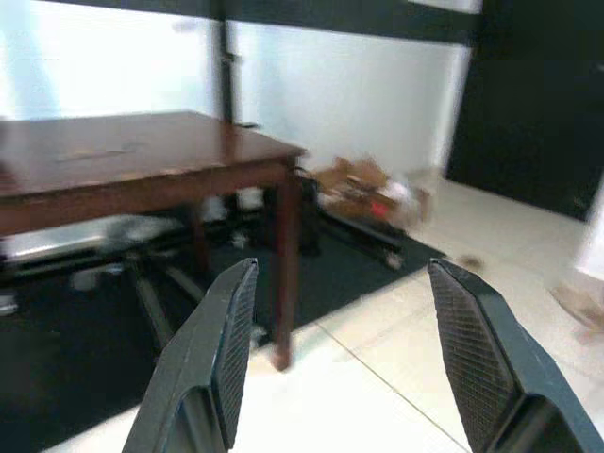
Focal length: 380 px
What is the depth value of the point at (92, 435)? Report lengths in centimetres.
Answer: Around 83.6 cm.
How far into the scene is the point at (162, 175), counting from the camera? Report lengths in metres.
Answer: About 0.661 m from the camera.
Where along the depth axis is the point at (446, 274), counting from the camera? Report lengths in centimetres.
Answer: Roughly 9.7 cm.
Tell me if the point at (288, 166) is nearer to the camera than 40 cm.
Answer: no
